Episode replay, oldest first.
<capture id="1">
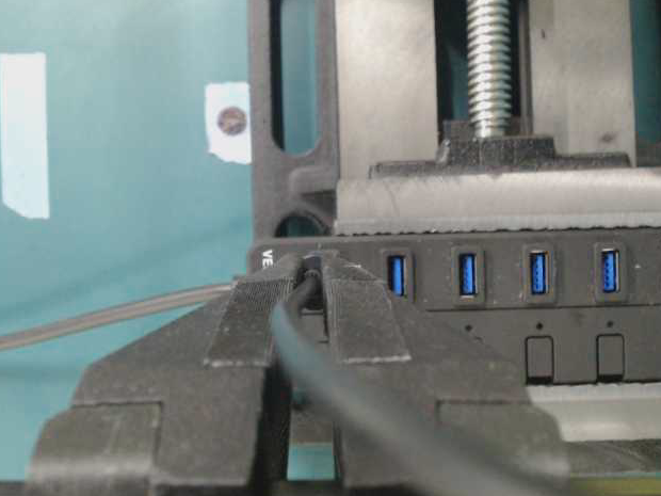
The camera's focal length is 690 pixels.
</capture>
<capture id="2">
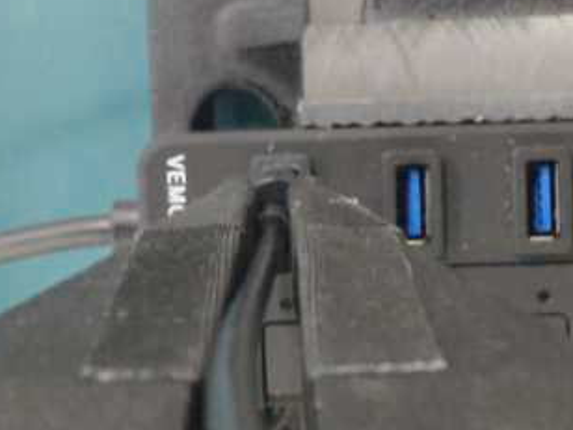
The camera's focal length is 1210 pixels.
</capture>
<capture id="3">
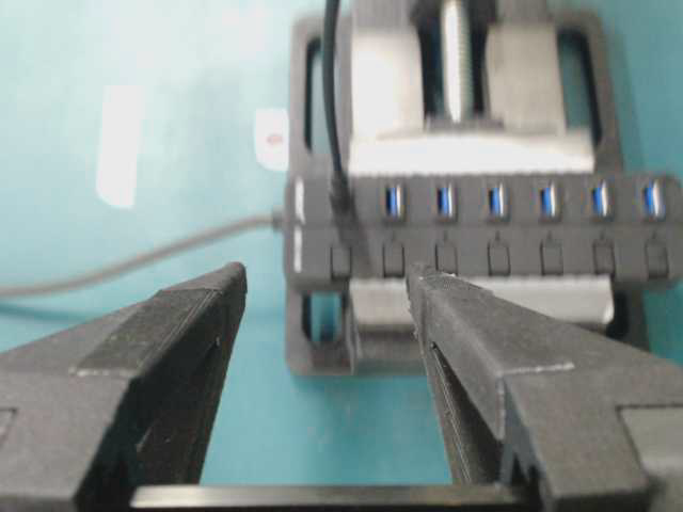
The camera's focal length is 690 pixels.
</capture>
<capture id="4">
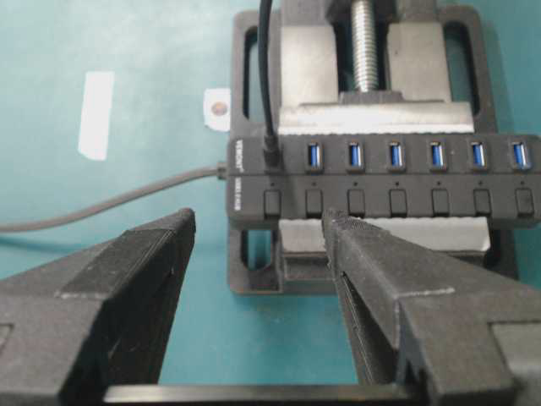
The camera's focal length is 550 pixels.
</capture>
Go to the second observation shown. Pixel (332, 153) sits 19.4 cm from the camera.
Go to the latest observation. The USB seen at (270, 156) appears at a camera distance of 26.7 cm.
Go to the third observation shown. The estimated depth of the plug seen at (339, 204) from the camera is 27.5 cm.
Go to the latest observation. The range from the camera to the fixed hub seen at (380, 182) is 27.3 cm.
